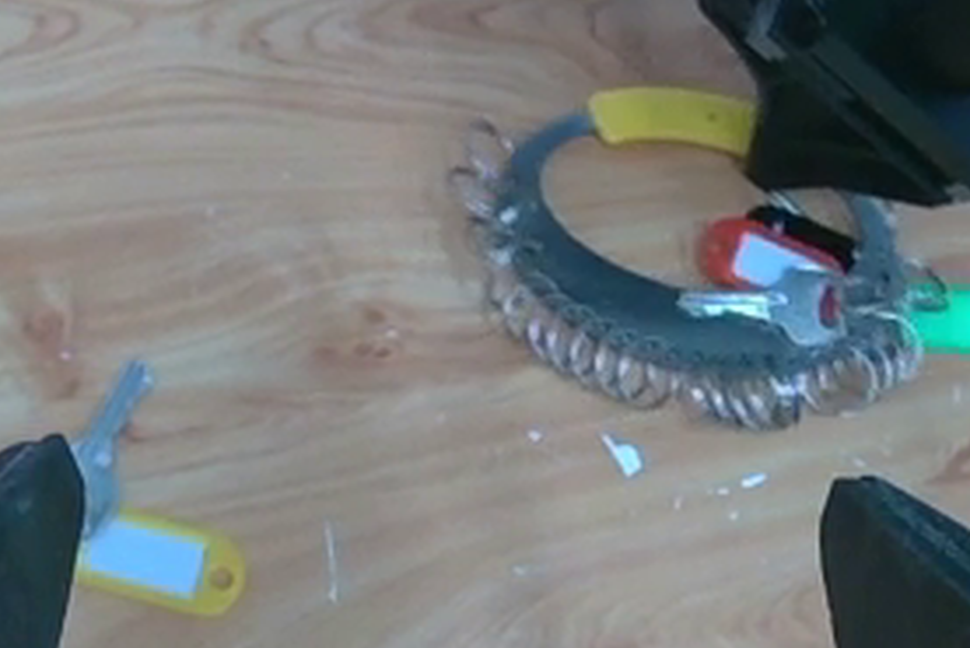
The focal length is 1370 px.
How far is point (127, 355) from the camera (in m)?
0.38
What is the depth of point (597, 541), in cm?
39.8
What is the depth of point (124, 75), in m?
0.41
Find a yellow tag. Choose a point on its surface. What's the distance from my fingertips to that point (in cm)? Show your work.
Where the fingertips would meet: at (442, 487), depth ≈ 14.9 cm
Yellow tag: at (141, 558), depth ≈ 36.1 cm
Forward = object depth - fingertip depth = 36.1 - 14.9 = 21.2 cm
Right of the fingertips ≈ -8.0 cm
Down from the fingertips ≈ 4.5 cm
Straight-line distance = √(forward² + right² + down²) = √(21.2² + (-8.0)² + 4.5²) = 23.1 cm
